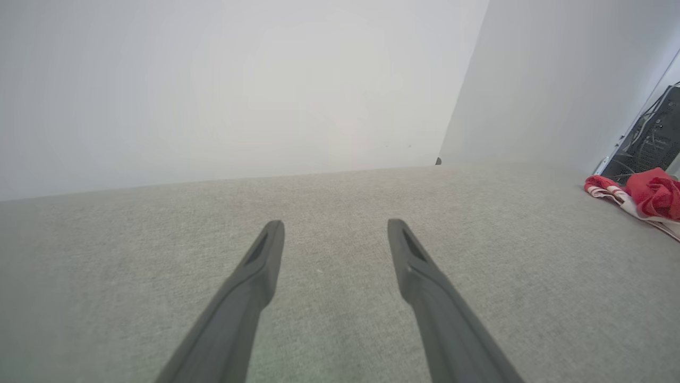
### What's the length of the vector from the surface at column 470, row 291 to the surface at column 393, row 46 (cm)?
47.3

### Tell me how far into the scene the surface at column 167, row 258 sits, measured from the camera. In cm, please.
18.6

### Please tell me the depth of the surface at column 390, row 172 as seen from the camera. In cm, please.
35.1

